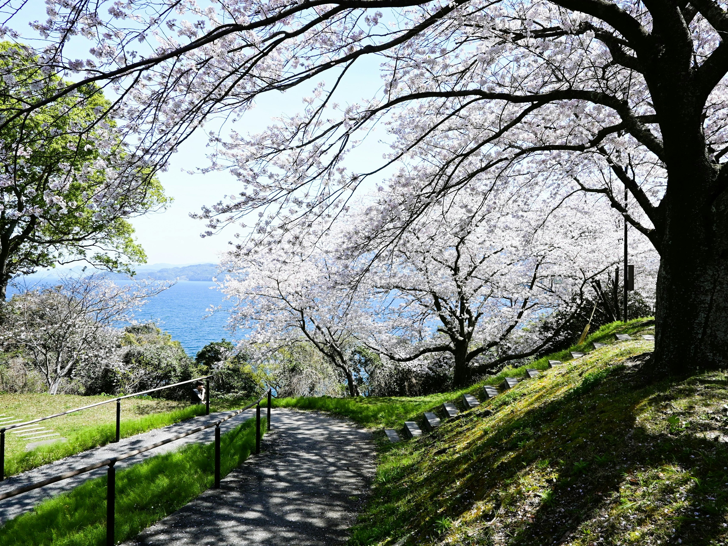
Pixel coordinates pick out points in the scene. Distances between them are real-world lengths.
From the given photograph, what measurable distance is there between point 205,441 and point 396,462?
3553 millimetres

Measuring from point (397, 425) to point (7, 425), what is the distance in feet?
27.6

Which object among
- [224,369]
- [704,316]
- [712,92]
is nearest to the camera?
[704,316]

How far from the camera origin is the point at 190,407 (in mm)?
11280

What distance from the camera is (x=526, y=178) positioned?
9071 millimetres

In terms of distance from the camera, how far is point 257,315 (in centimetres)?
1636

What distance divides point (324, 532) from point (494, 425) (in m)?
2.57

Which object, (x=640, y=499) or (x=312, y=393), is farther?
(x=312, y=393)

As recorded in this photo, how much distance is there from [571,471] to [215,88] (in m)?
4.53

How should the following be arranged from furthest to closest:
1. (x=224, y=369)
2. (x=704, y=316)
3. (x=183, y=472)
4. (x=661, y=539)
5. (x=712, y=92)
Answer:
(x=224, y=369) > (x=712, y=92) > (x=183, y=472) > (x=704, y=316) > (x=661, y=539)

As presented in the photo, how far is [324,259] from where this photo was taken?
1520cm

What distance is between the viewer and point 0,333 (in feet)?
48.8

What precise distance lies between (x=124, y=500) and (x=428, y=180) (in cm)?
582

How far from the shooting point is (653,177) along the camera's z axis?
9.96 metres

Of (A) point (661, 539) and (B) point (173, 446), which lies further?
(B) point (173, 446)

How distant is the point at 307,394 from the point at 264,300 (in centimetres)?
518

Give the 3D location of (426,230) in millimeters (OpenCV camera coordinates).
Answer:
(1858, -1261, 12773)

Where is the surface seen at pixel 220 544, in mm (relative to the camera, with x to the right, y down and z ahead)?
(-1353, 2568, 4079)

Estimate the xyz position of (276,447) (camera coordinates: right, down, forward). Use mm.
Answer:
(-1588, 3163, 7814)

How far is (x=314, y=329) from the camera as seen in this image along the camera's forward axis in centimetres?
1643

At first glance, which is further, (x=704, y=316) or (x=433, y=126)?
(x=433, y=126)

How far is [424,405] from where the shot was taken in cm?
1033

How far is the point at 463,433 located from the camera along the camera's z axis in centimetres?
628
